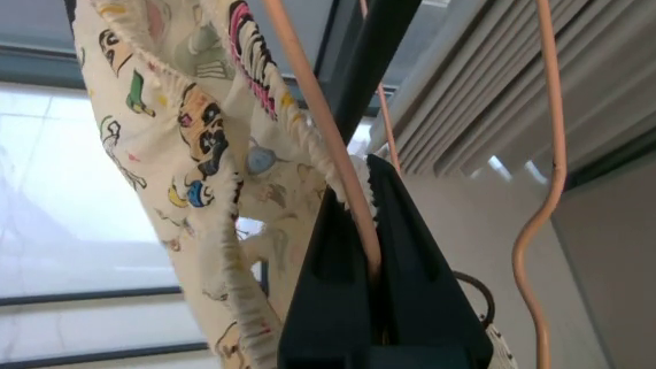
3D distance between the spot at pixel (508, 33) and the spot at pixel (485, 85):
15.4 cm
Distance (the spot at pixel (501, 33), the spot at pixel (639, 102)):
58.1 cm
the spot at pixel (655, 4) depth value:
73.2 cm
the spot at pixel (639, 102) depth from viewpoint:
104.6 cm
distance camera to the spot at pixel (591, 350):
119.5 cm
more remote of the spot at pixel (508, 33) and the spot at pixel (485, 85):
the spot at pixel (485, 85)
